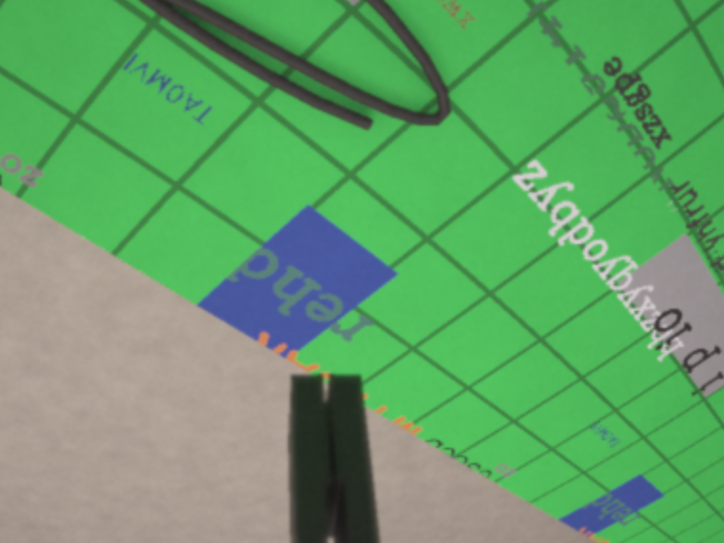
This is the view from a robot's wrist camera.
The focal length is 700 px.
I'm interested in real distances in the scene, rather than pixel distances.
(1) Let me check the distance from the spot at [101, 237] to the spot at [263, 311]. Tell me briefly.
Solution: 3.6 in
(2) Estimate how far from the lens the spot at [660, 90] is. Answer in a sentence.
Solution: I'd say 11.9 in.
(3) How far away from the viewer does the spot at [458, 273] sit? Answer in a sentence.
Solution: The spot at [458, 273] sits about 14.1 in away.
